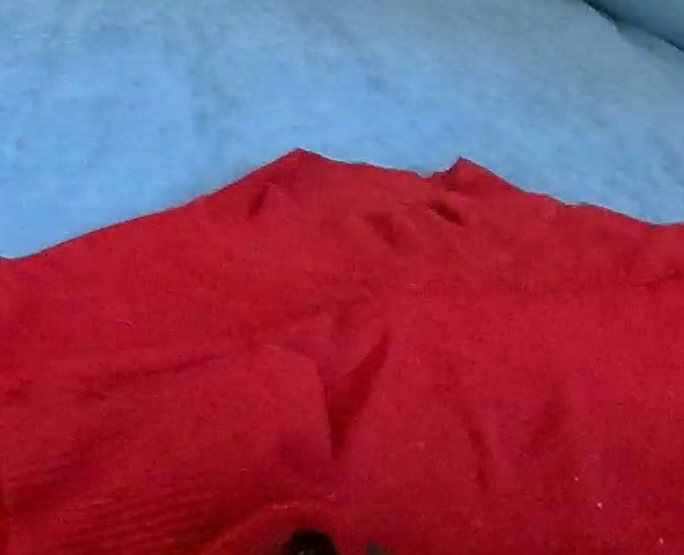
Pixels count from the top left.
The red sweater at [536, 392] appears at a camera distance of 21.7 cm.
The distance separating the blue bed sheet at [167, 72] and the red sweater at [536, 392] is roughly 34.0 cm.
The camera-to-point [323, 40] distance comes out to 52.1 cm.
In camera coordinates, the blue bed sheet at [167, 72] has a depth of 44.2 cm.
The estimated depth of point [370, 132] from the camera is 38.3 cm.
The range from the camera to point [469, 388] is 21.7 cm.
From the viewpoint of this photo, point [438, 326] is 24.1 cm away.
